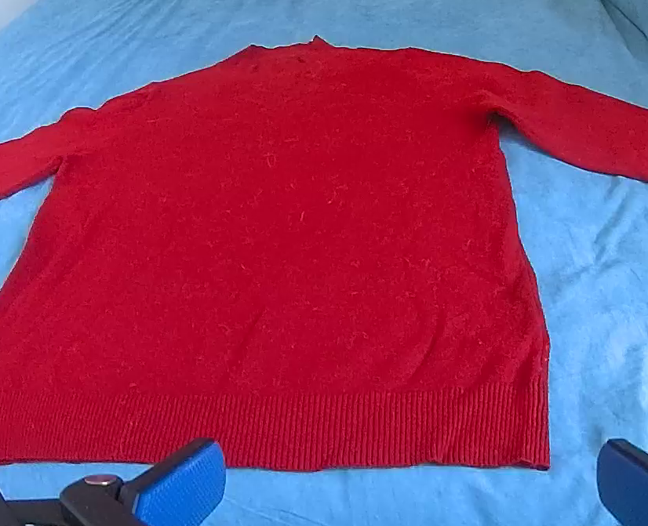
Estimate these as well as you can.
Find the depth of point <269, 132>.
589 millimetres
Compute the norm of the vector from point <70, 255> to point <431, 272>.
313 millimetres
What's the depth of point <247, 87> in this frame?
668 millimetres
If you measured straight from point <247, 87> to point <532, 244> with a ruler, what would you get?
397 millimetres
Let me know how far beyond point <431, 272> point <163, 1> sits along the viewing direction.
611 millimetres
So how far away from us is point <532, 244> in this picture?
431 millimetres
